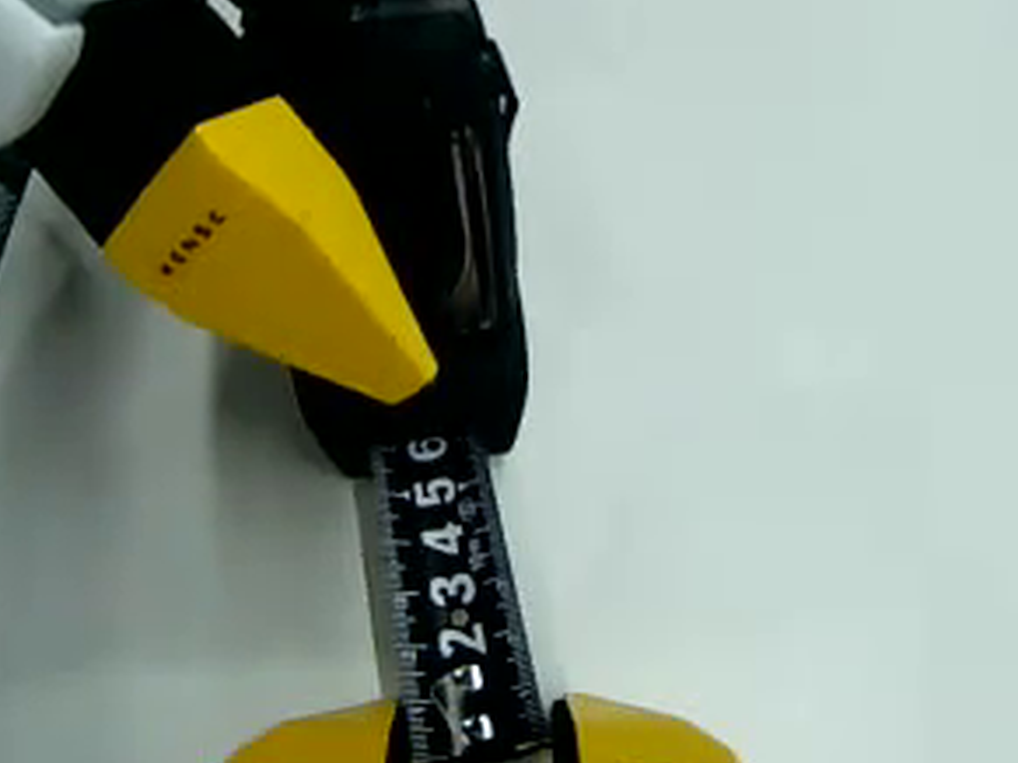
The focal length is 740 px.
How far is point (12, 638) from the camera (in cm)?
13.2
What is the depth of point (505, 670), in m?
0.115
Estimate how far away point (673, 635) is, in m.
0.132
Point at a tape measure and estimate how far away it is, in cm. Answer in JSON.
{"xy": [449, 610], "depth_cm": 11.9}
